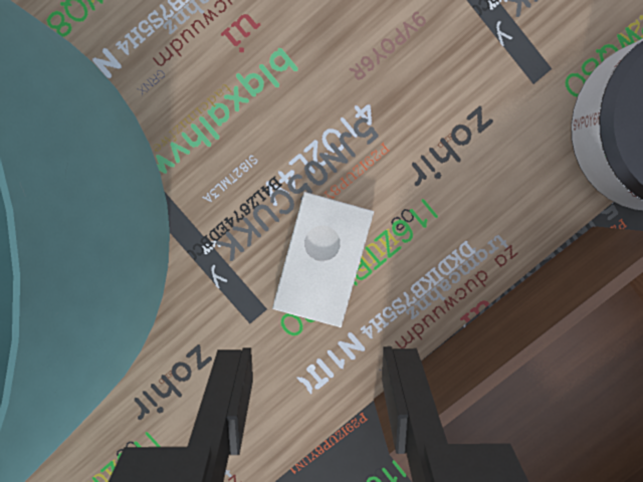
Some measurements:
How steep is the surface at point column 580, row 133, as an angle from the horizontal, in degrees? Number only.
90
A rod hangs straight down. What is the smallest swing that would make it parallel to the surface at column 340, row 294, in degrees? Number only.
90
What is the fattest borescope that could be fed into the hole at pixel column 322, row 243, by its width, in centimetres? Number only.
1.8
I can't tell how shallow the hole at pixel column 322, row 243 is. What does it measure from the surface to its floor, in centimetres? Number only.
0.4
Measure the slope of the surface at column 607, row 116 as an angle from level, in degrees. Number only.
45
